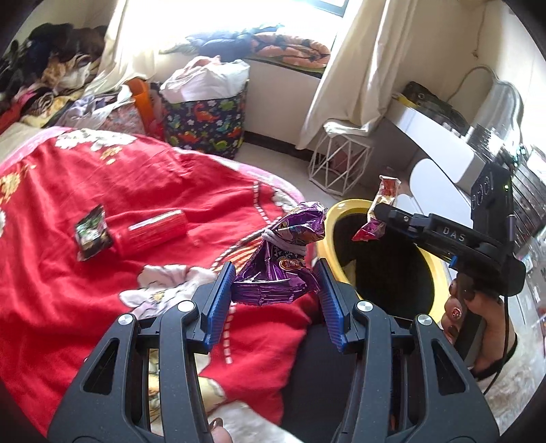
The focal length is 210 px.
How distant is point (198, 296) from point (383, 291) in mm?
463

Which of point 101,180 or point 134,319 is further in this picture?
point 101,180

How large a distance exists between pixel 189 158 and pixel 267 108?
122.4 centimetres

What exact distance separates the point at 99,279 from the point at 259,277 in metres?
0.190

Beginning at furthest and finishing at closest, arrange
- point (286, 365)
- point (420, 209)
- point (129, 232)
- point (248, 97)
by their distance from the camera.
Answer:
point (248, 97), point (420, 209), point (129, 232), point (286, 365)

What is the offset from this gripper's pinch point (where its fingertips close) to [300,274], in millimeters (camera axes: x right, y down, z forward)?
(16, -3, -18)

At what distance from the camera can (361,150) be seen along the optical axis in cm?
116.5

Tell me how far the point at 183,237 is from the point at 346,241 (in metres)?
0.313

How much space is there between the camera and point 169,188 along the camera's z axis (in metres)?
0.288

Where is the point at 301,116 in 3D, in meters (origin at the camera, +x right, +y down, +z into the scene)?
(0.202, -0.708, 1.346)

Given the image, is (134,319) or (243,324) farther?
(243,324)

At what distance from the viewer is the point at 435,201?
0.596 metres

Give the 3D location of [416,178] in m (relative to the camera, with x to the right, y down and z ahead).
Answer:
(0.614, -0.164, 0.736)

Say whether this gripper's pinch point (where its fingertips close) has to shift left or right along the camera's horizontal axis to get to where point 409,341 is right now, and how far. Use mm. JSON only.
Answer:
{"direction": "right", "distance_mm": 54}

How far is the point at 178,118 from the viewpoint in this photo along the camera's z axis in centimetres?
100.6

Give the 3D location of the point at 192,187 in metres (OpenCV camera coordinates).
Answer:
(-0.121, -0.045, 0.303)

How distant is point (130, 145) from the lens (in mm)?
318

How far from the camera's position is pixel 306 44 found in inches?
40.53

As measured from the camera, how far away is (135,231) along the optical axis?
0.202 m

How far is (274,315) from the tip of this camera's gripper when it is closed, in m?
0.098

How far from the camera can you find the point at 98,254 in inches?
6.92

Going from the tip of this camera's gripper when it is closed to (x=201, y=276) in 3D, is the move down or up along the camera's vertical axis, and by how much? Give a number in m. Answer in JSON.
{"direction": "down", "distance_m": 0.026}

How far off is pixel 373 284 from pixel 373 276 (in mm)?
18

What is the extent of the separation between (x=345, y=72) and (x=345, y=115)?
0.963ft

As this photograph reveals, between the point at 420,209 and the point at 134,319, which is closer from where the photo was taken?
the point at 134,319

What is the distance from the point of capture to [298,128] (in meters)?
1.413

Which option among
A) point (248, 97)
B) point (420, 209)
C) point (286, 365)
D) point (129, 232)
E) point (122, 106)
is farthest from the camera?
point (248, 97)
